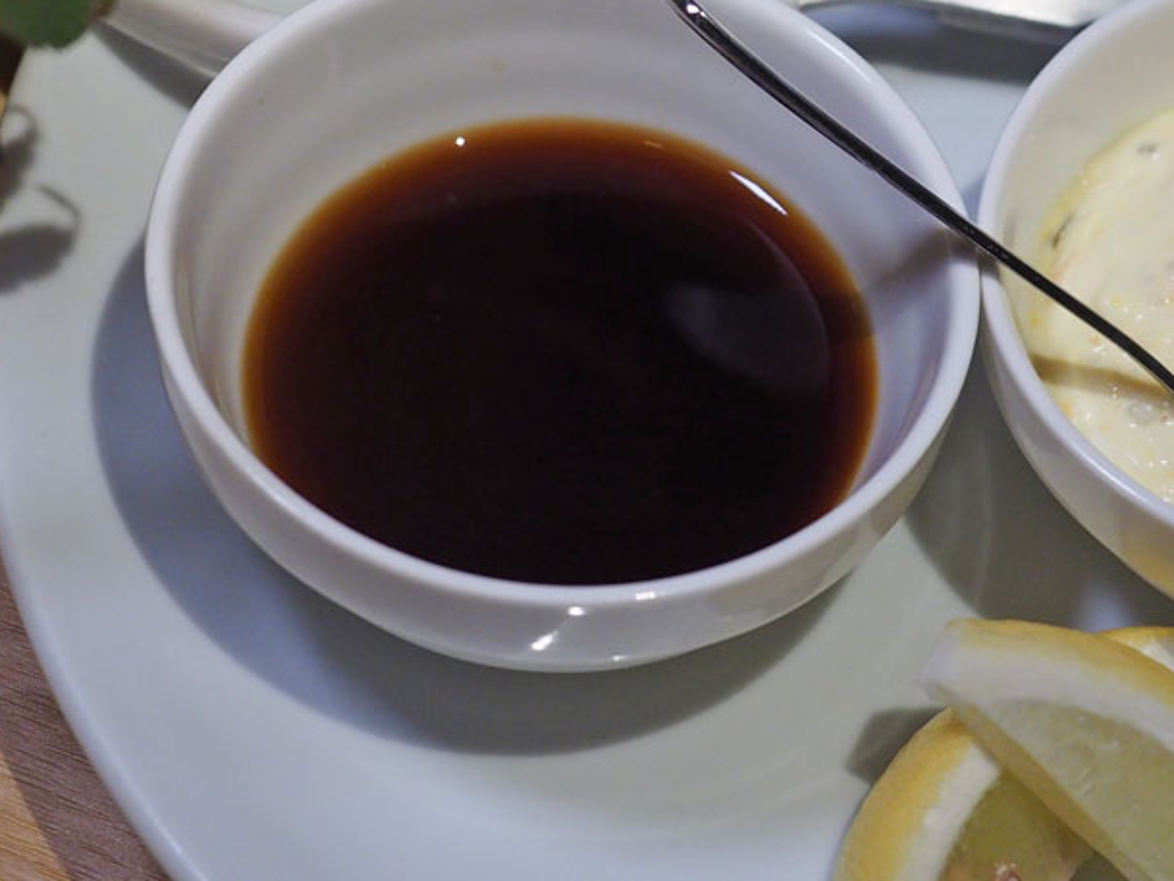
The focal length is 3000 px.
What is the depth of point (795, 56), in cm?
35.2
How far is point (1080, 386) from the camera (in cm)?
34.7
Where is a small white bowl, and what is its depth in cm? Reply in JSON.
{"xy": [542, 70], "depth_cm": 36.7}
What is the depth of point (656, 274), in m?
0.361
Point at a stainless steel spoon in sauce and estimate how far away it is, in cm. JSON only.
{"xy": [1059, 295], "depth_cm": 33.7}
